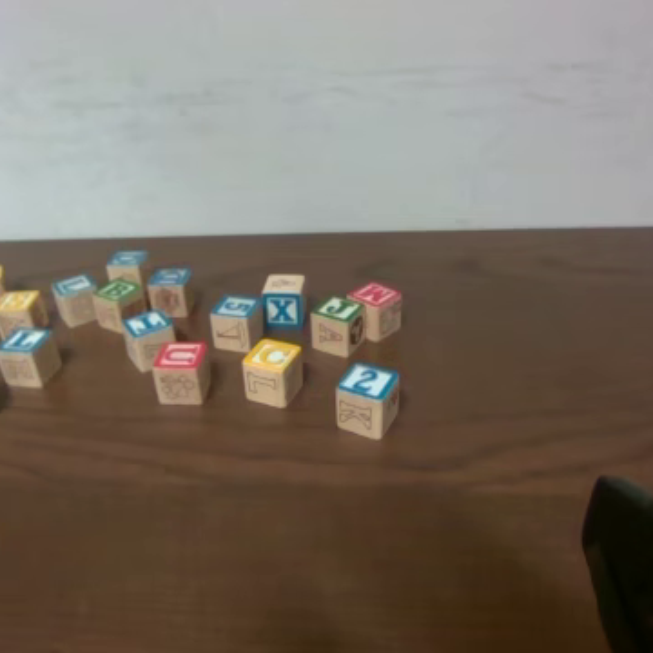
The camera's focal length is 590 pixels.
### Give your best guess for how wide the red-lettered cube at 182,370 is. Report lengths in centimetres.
3.5 cm

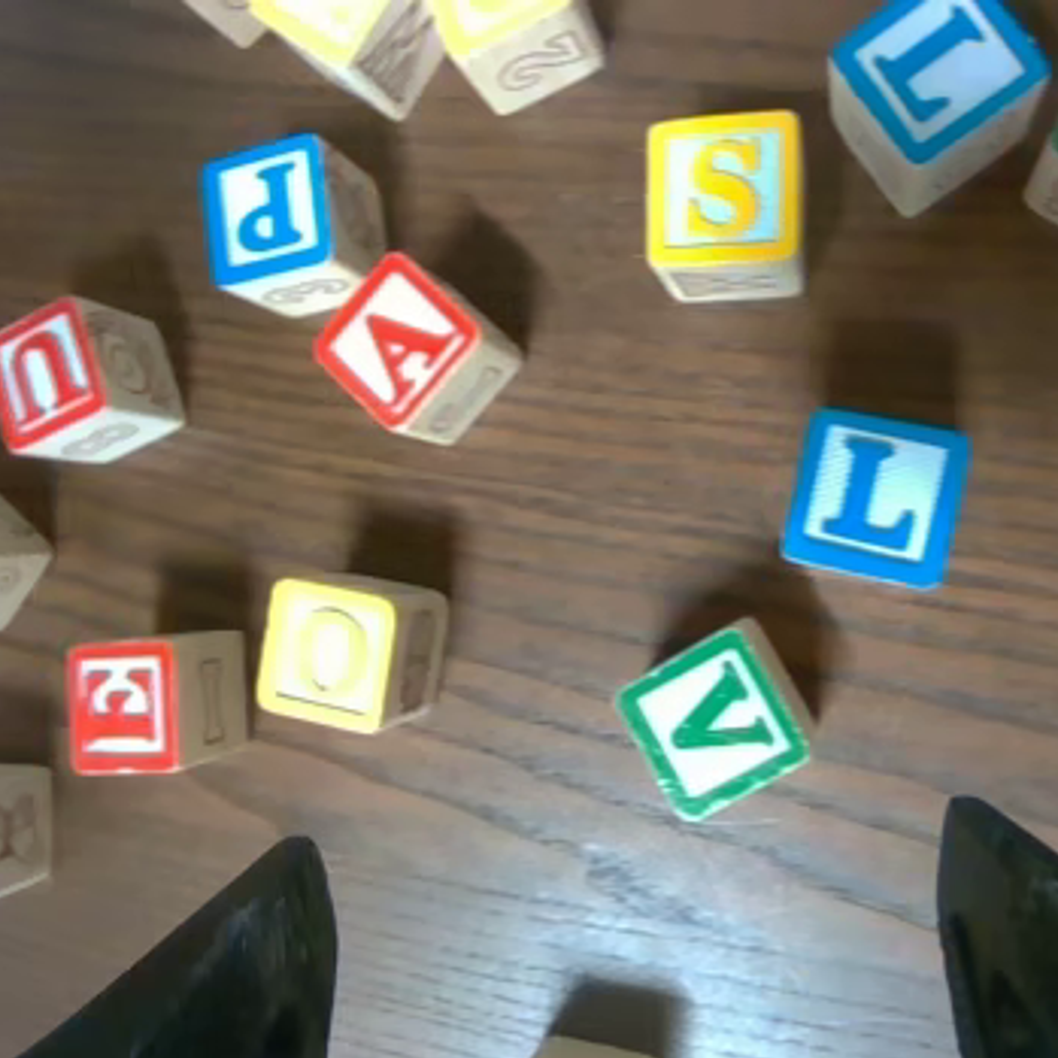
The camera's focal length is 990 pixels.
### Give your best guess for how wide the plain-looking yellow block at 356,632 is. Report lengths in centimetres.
4.0 cm

